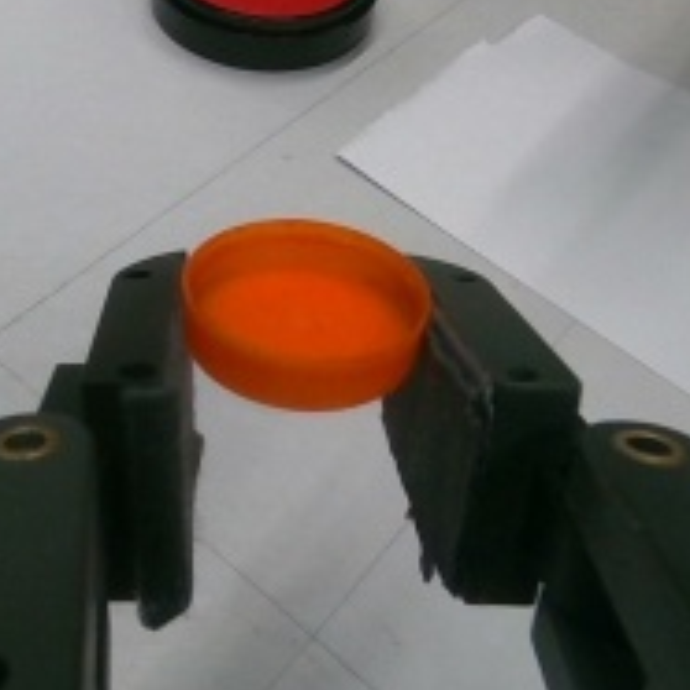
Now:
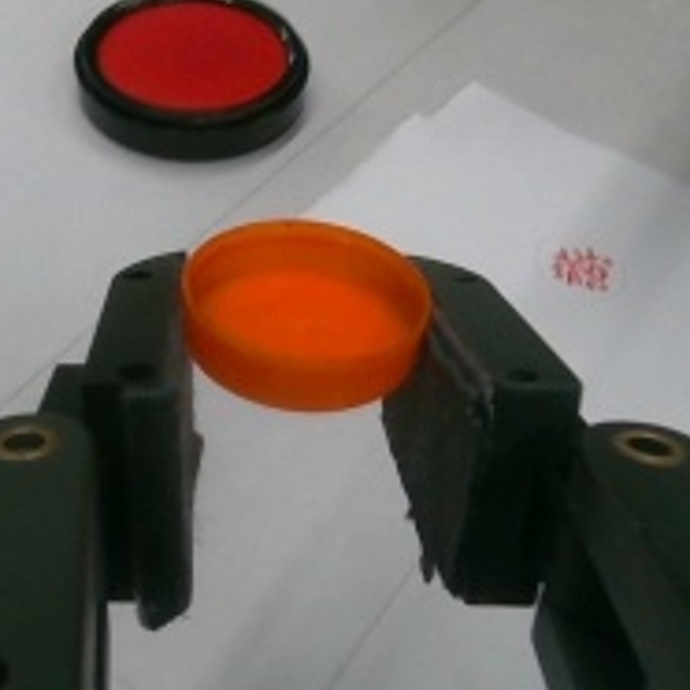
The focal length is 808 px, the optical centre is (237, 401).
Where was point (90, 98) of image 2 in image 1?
out of view
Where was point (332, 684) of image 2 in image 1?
[391, 547]
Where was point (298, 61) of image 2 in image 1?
out of view
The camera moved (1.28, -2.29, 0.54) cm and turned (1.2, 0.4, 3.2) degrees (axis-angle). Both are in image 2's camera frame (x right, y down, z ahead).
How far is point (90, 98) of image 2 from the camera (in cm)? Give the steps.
In image 1: out of view, so can't triangulate
Depth: about 22.5 cm
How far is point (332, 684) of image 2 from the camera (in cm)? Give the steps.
In image 1: (391, 547)
Lens distortion: small
With the camera's turn undone = (391, 547) rotated by (-1.2, -0.4, -3.2) degrees = (394, 556)
Parallax in y = 556 - 684 = -128 px
Pixels from centre = 556 - 401 = 155 px
Depth = (focal length * move down - pixels from centre * move ahead) / parallax = (808 * (-2.29) - 155 * 0.54) / (-128) = (-1850.32 - 83.7) / (-128) = -1934.02 / (-128) = 15.1 cm
